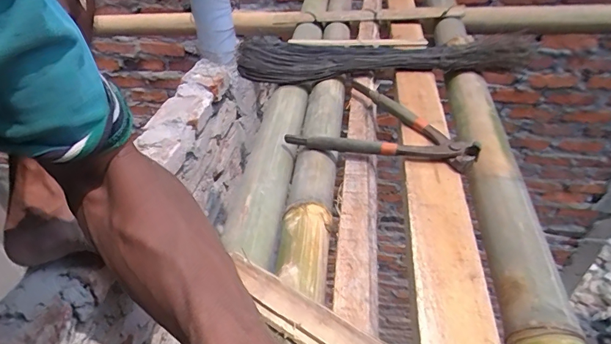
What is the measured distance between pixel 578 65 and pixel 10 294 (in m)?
1.576

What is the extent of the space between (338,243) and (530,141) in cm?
133.7

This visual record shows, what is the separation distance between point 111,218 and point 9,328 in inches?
11.25

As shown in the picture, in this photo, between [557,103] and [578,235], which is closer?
[557,103]

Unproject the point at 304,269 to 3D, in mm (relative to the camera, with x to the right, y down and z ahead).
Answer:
(-1, 85, 354)

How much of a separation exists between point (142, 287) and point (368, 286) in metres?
0.178

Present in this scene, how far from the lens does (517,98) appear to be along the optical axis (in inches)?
52.66

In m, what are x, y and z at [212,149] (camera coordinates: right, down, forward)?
(-0.205, -0.050, 0.882)

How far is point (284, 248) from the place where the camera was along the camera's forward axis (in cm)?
38.1

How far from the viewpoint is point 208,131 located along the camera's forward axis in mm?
864

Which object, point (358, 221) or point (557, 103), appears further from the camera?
point (557, 103)

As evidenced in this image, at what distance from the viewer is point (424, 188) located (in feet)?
1.370

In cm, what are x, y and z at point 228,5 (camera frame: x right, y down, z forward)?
(-17.6, -38.1, 91.9)

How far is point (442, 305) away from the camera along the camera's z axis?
12.45 inches

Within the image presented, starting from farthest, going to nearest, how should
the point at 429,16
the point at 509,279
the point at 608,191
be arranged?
the point at 608,191 > the point at 429,16 > the point at 509,279

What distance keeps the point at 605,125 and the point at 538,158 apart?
0.237 m

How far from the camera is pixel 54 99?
0.247 meters

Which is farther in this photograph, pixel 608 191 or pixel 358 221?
pixel 608 191

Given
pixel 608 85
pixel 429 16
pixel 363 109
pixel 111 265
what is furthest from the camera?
pixel 608 85

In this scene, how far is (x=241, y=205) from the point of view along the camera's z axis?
0.420 metres

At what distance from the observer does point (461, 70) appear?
2.004ft

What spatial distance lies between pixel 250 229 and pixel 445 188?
0.204m

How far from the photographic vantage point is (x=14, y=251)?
487 mm
